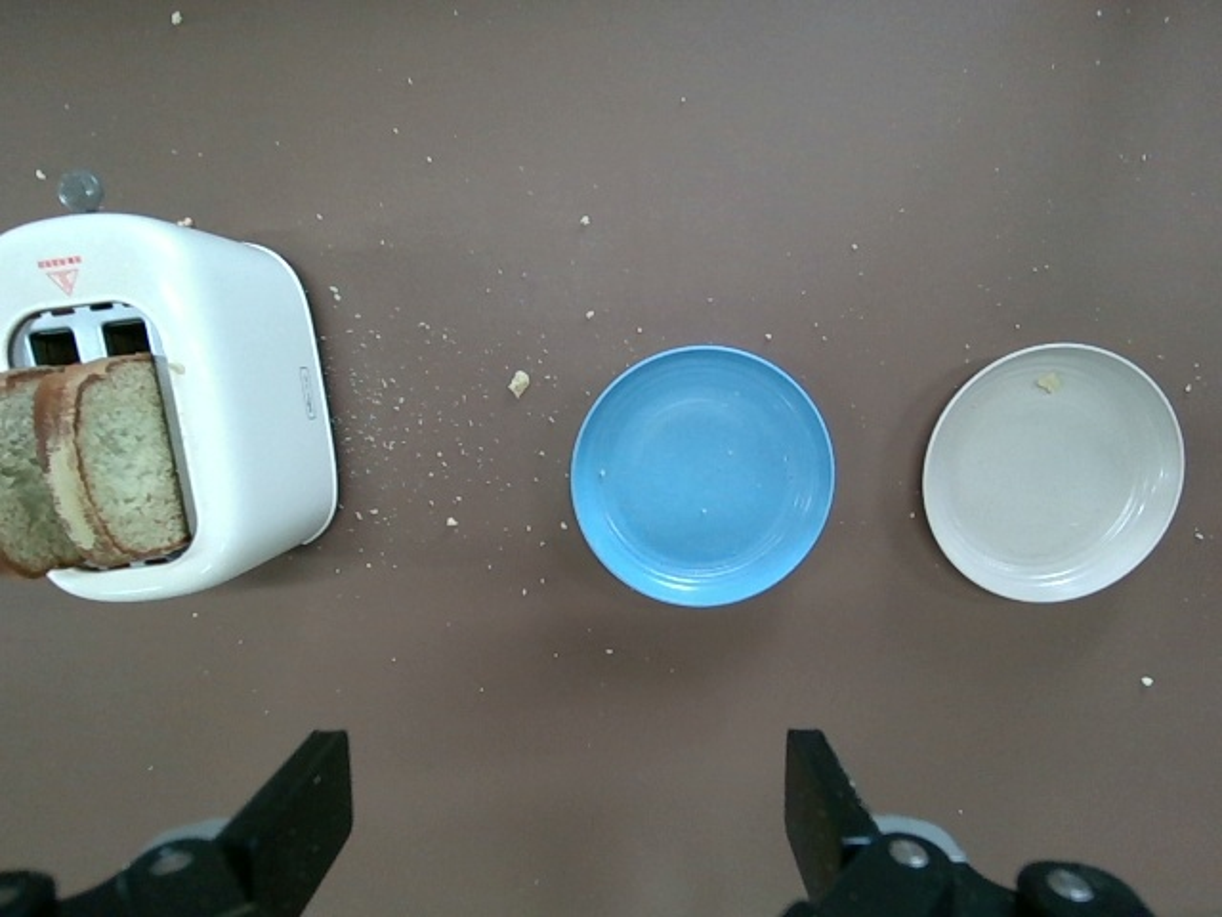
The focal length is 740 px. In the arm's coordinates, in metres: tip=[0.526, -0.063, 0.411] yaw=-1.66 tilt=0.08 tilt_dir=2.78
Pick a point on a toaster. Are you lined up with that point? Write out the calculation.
Toaster: pixel (230, 411)
Spot straight below the gripper: (615, 461)
Error right in the image ≈ -0.222 m
Error up in the image ≈ 0.053 m
Image right, in the arm's axes = (cos(yaw), sin(yaw)) = (cos(-1.66), sin(-1.66)) = (-0.089, -0.996)
Image up, in the arm's axes = (-sin(yaw), cos(yaw)) = (0.996, -0.089)
Move = error right × image right + error up × image up = -0.222 × (-0.089, -0.996) + 0.053 × (0.996, -0.089) = (0.073, 0.216) m
New position = tip + move = (0.526, -0.063) + (0.073, 0.216) = (0.599, 0.153) m
Distance to move = √(0.073² + 0.216²) = 0.228 m
Lined up (within 0.02 m)? 0.228 ≥ 0.02, so no
